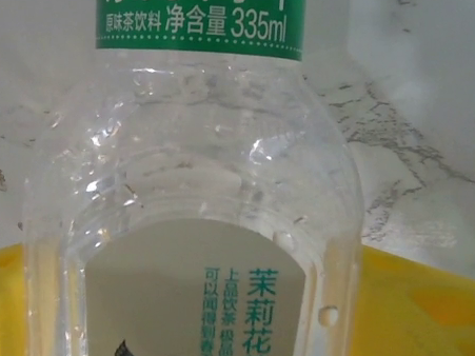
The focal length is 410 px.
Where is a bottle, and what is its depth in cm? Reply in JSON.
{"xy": [134, 268], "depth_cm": 6.3}
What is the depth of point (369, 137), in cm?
10.6
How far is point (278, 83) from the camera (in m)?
0.10
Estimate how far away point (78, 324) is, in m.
0.07
